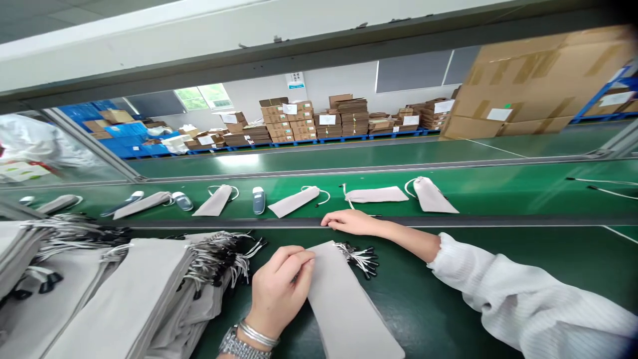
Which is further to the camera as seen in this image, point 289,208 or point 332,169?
point 332,169

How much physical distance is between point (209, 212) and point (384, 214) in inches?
21.75

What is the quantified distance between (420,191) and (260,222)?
49.4cm

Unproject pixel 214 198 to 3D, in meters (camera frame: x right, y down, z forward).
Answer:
(-0.365, 0.083, 0.568)

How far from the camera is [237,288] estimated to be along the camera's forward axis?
0.975 ft

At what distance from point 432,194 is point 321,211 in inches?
12.88

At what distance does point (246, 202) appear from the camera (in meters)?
0.576

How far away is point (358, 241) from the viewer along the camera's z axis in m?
0.354

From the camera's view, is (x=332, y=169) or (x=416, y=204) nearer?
(x=416, y=204)

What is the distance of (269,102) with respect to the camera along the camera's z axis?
308.1 centimetres

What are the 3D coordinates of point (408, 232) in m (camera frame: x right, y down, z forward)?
(0.178, 0.132, 0.302)

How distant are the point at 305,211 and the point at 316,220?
6.0 cm

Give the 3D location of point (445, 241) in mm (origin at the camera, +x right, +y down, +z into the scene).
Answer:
(219, 136, 265)

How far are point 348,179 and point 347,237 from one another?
0.356m

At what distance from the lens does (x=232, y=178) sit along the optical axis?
747 millimetres

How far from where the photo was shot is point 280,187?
645 millimetres

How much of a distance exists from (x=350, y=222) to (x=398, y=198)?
0.214m

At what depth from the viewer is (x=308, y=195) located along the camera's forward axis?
0.526 metres

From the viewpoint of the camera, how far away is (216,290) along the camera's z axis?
267mm

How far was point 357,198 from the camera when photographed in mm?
478
